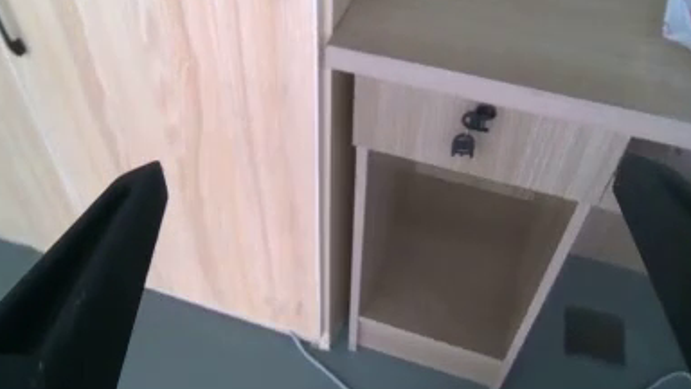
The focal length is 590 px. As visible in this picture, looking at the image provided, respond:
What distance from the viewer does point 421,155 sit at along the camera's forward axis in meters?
0.65

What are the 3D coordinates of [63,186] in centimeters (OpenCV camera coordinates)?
(-43.2, -1.2, 89.2)

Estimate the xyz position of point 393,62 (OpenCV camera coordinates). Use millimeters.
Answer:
(44, -126, 570)

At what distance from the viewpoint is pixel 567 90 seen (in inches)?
21.64

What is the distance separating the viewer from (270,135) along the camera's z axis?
27.03 inches

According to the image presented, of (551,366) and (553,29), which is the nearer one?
(553,29)

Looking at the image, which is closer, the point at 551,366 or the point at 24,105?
the point at 24,105

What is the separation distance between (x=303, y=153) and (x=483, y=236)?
49.5 cm

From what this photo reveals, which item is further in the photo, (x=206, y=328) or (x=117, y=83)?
(x=206, y=328)

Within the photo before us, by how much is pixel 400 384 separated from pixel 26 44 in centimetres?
75.7

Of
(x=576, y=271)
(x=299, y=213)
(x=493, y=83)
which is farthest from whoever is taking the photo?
(x=576, y=271)

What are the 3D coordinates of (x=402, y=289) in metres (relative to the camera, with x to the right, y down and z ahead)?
(0.093, 0.160, 1.001)

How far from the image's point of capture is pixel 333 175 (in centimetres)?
72.5

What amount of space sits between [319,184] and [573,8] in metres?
0.34

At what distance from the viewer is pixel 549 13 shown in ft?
2.06

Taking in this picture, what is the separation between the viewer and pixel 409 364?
1.03 m

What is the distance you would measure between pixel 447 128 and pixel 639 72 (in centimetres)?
18.7

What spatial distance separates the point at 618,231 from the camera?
1098 millimetres

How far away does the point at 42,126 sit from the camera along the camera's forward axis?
0.80 meters

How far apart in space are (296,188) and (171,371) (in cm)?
47.8

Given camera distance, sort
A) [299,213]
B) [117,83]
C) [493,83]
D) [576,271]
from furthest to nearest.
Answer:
[576,271] → [299,213] → [117,83] → [493,83]

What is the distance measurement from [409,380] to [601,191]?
530 mm

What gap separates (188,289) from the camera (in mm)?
993
